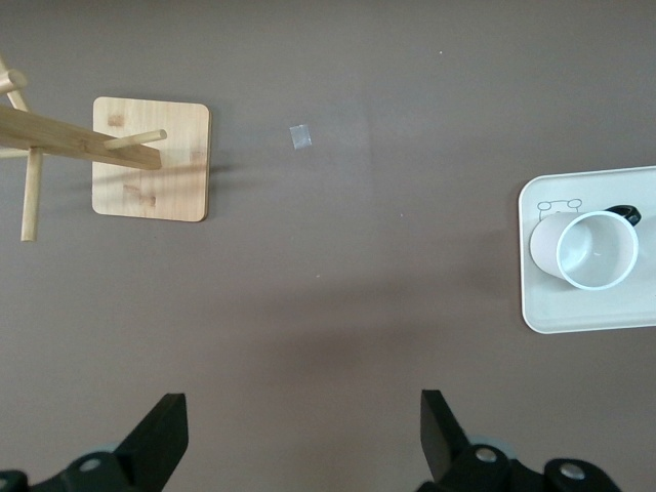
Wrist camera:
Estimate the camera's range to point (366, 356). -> approx. 57.4 cm
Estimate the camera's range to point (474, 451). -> approx. 10.7 cm
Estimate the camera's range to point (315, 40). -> approx. 52.7 cm
